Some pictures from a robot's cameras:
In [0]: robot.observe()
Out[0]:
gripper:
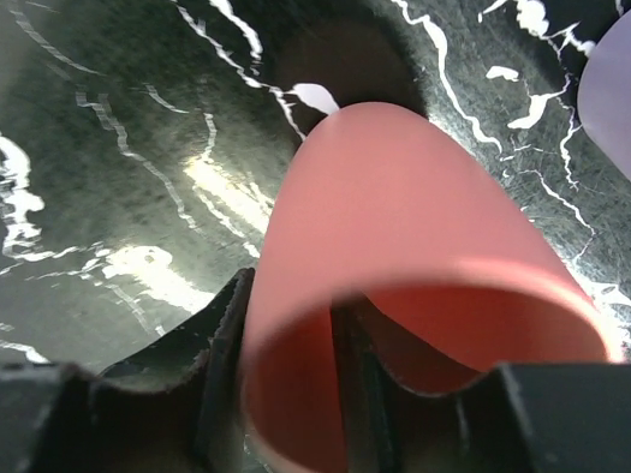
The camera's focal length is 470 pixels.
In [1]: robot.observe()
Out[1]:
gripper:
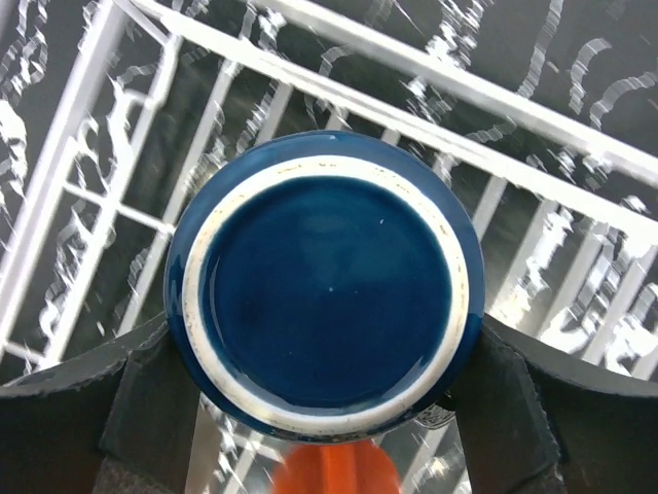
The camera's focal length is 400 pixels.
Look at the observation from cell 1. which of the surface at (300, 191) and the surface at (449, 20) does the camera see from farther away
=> The surface at (449, 20).
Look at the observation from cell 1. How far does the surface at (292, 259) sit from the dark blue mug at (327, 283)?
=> About 1.0 cm.
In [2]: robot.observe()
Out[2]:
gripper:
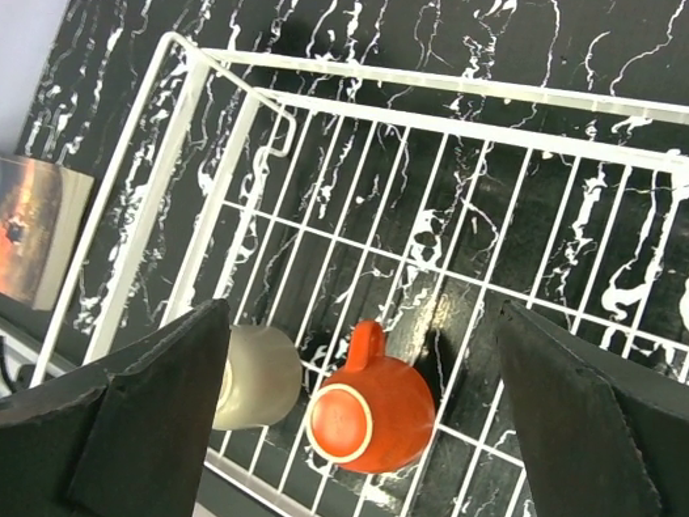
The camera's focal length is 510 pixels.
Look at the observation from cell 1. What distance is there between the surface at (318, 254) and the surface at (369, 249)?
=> About 1.3 cm.
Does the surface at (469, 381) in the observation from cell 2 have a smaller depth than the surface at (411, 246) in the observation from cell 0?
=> No.
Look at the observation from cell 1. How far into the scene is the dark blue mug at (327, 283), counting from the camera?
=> About 10.0 cm.
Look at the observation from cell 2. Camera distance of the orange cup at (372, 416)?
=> About 25.0 cm.
